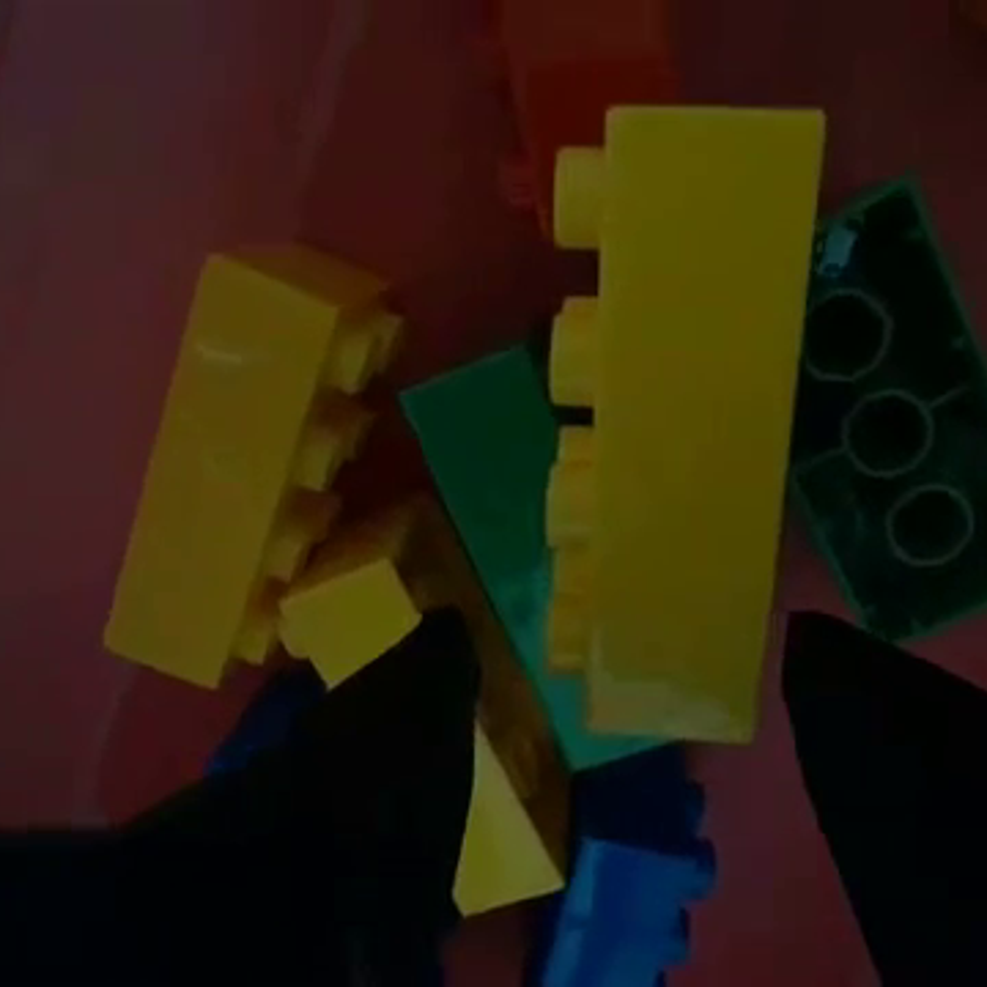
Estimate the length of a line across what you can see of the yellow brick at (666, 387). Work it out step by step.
Actual span ≈ 6.3 cm
Endpoints: (632, 733), (695, 108)
Span in pixels = √((695 − 632)² + (733 − 108)²) = 628 px
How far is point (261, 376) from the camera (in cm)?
11.9
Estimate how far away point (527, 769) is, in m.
0.141
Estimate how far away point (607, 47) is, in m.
0.102
